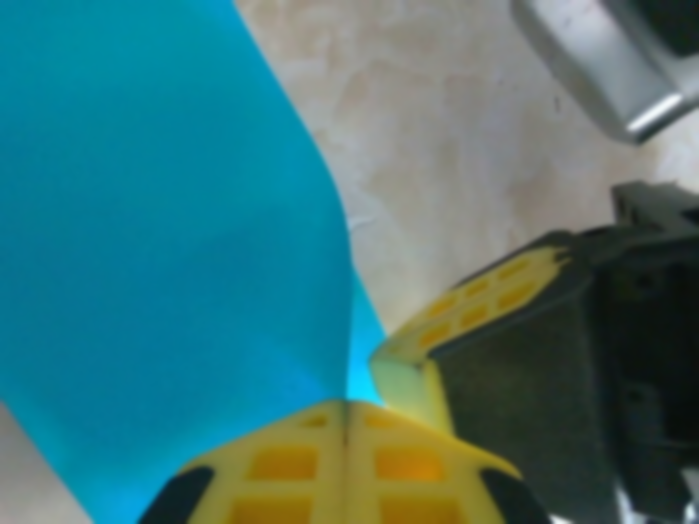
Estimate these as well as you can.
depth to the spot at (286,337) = 133 mm.
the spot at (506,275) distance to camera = 122 mm.
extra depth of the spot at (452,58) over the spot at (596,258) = 68 mm.
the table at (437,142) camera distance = 156 mm.
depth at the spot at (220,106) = 121 mm.
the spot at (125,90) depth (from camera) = 111 mm.
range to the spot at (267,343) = 131 mm.
